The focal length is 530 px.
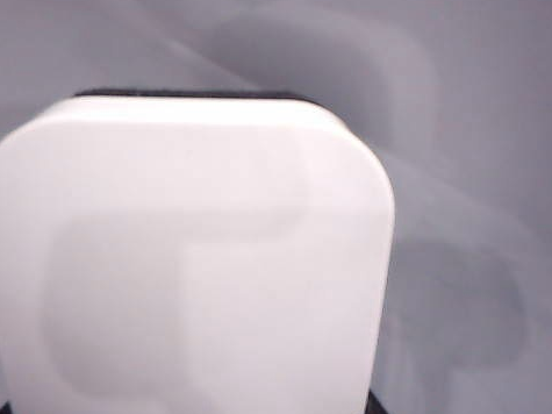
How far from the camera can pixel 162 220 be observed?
0.07 m

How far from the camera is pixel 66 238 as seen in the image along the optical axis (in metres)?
0.07

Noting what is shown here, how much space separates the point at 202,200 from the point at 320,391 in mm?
37

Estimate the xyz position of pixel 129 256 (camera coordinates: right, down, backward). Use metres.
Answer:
(-0.020, 0.007, -0.071)

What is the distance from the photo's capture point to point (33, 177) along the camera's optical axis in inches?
2.63

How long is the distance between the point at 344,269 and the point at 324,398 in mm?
23

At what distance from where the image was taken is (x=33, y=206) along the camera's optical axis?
68mm

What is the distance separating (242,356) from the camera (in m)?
0.08

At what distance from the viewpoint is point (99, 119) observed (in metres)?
0.07

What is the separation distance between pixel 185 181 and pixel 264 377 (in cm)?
3.3

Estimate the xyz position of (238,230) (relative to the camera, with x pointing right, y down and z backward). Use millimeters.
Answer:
(-5, 3, -71)

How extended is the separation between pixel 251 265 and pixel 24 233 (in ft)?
0.10

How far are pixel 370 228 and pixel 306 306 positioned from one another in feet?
0.05

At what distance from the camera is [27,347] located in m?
0.07

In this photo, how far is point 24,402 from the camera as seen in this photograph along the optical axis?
0.257 feet

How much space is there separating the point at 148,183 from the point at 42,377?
34 millimetres

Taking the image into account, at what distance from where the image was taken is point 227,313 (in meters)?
0.07

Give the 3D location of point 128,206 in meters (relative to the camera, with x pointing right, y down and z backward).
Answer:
(-0.019, 0.000, -0.069)
